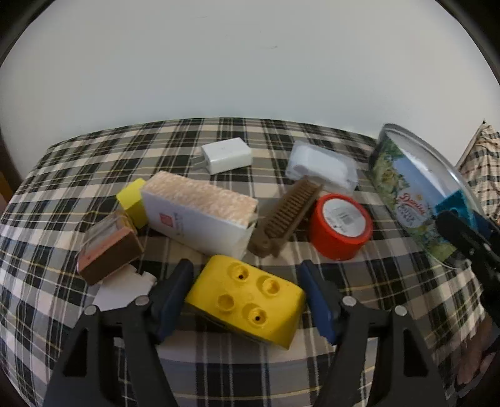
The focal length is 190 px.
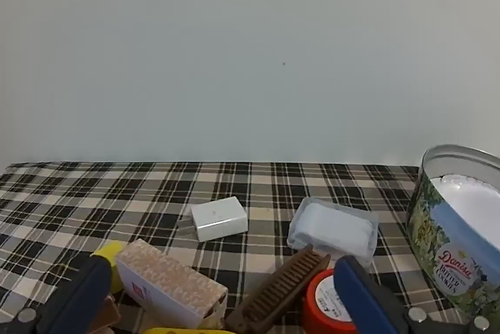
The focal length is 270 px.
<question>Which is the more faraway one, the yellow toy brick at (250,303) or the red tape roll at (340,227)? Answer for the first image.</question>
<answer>the red tape roll</answer>
